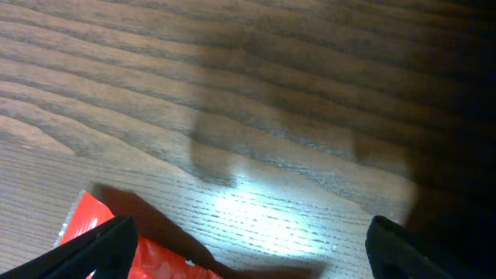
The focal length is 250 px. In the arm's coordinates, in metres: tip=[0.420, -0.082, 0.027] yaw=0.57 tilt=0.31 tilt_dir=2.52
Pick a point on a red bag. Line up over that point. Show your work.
Red bag: at (159, 263)
Spot straight below the gripper: (256, 192)
Offset right in the image ≈ -0.049 m
Offset up in the image ≈ -0.035 m
Image right, in the arm's axes = (cos(yaw), sin(yaw)) = (cos(0.57), sin(0.57)) = (0.842, 0.540)
Image up, in the arm's axes = (-sin(yaw), cos(yaw)) = (-0.540, 0.842)
Move = offset right × image right + offset up × image up = -0.049 × (0.842, 0.540) + (-0.035) × (-0.540, 0.842) = (-0.022, -0.056) m
Target = tip + move = (0.420, -0.082) + (-0.022, -0.056) = (0.398, -0.138) m
Distance to move = √((-0.022)² + (-0.056)²) = 0.060 m
Lined up to begin with (within 0.02 m)? 0.060 ≥ 0.02, so no
